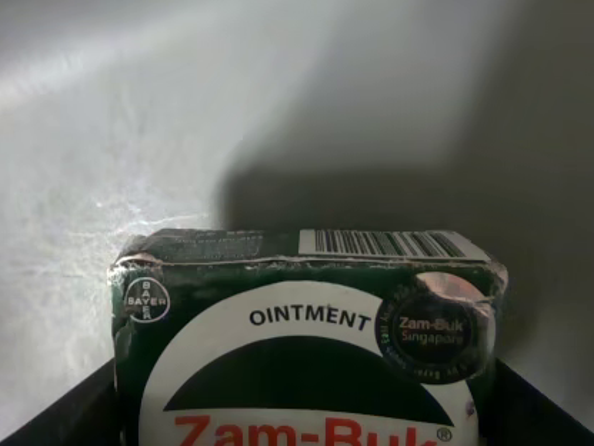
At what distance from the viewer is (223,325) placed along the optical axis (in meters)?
0.070

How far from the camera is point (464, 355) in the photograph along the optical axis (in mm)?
69

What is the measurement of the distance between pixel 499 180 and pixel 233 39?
72mm

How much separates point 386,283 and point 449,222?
0.176 ft

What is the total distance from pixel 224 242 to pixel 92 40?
0.214ft

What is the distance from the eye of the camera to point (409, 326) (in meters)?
0.069

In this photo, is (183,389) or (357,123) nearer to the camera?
(183,389)

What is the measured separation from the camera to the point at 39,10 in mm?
103

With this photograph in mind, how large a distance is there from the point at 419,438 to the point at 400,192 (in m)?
0.060

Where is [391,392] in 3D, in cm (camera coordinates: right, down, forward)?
(1.4, 2.5, 7.0)

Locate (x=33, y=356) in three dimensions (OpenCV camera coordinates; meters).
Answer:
(-0.071, 0.036, 0.123)

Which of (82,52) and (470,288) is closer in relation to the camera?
(470,288)

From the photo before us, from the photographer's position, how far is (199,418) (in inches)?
2.82

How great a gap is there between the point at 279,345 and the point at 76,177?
74mm

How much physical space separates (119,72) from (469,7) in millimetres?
83

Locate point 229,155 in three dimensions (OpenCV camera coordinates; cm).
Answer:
(-1.7, -1.7, 11.3)

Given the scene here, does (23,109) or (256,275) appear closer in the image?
(256,275)

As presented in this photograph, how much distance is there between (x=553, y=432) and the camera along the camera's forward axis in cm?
6.4

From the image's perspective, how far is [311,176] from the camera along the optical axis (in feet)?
0.372

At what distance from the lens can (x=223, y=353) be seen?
0.231 ft

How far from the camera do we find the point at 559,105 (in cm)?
11.0
